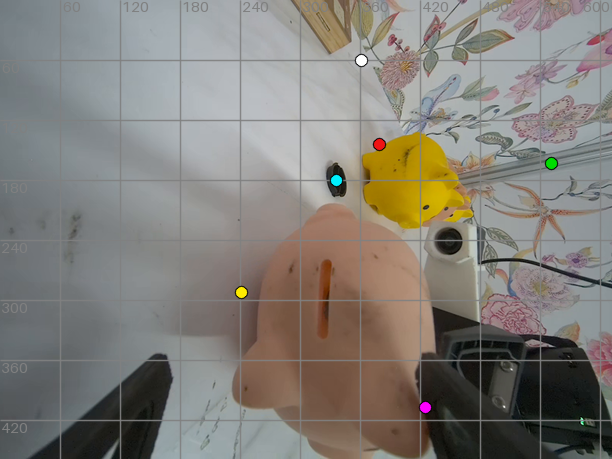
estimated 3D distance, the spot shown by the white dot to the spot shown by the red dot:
5.3 inches
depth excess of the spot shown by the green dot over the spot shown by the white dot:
12.5 inches
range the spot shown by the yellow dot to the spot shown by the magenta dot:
4.3 inches
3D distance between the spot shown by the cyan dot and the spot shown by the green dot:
31.9 inches
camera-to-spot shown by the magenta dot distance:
3.8 inches
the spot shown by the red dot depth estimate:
17.8 inches
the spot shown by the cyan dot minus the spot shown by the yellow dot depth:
4.8 inches
